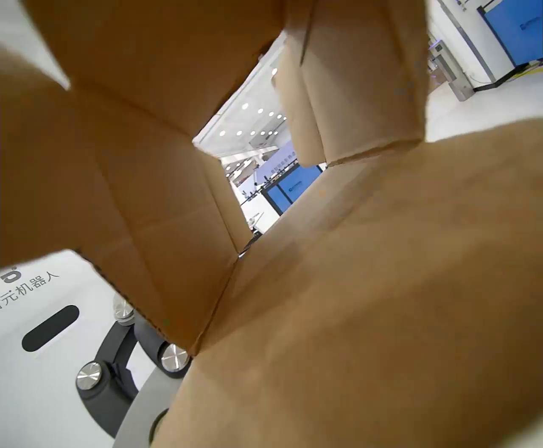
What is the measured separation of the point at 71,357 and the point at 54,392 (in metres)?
0.040

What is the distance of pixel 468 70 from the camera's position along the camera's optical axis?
255.2cm

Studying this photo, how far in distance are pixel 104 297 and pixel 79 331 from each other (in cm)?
5.5

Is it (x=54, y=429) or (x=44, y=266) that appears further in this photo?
(x=44, y=266)

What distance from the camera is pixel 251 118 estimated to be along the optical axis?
4.565 meters

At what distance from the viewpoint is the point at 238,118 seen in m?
4.553

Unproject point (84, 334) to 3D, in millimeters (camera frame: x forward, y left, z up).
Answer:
(269, 238, -151)

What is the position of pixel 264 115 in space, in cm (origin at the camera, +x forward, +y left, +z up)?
(455.8, -6.9, 240.5)

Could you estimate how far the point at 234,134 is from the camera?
15.178ft

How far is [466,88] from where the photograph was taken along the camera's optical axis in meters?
2.719

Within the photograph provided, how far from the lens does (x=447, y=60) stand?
2.682 m

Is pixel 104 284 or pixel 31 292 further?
pixel 104 284

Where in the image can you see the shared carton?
[339,297]

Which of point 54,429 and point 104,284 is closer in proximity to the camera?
point 54,429

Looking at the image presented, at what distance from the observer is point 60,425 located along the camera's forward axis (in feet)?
0.692

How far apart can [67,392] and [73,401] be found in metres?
0.014

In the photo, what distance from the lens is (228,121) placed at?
4563mm

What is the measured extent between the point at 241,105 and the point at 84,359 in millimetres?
5067
